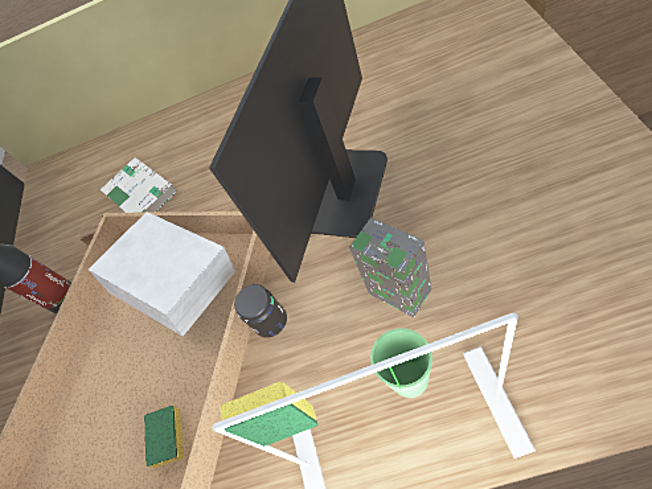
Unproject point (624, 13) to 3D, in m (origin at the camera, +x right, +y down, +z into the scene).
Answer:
(0.787, -0.609, 1.261)

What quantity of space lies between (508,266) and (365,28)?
0.788m

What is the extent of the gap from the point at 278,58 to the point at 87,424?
2.439ft

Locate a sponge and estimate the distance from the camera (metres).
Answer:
[163, 436], 0.776 metres

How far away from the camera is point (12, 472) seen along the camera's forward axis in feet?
2.694

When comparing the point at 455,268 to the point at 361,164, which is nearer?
the point at 455,268

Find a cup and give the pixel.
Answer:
(404, 370)

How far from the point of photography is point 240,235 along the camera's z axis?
994mm

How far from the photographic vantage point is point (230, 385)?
2.635 ft

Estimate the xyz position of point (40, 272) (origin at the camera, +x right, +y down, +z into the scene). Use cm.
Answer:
(-58.6, 5.8, 92.4)

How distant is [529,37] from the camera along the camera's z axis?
3.527 ft

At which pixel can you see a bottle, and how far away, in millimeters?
(12,268), 867 millimeters

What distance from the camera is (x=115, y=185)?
1150 millimetres

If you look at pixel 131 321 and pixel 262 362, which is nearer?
pixel 262 362

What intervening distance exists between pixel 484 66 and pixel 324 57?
438mm

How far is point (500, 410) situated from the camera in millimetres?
687

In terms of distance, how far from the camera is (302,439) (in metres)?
0.735

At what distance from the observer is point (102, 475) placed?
0.797 m

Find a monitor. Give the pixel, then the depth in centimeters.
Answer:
[300,126], 76.4 centimeters

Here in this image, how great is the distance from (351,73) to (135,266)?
577 mm
